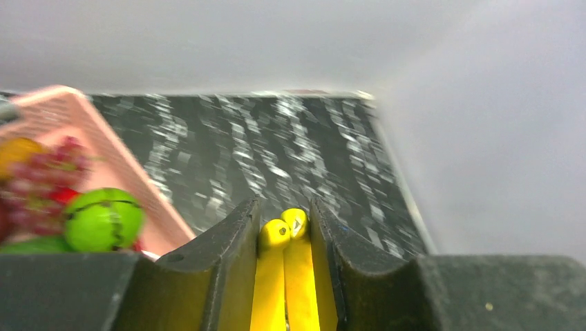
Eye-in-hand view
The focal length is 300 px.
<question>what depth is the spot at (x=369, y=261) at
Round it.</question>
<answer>7 cm</answer>
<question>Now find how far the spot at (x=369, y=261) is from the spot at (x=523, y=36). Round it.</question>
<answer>67 cm</answer>
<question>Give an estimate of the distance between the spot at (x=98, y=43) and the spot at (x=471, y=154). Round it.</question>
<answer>70 cm</answer>
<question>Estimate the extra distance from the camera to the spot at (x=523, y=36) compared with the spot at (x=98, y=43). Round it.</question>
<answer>14 cm</answer>
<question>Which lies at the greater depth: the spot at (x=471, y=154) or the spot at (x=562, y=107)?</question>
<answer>The spot at (x=471, y=154)</answer>
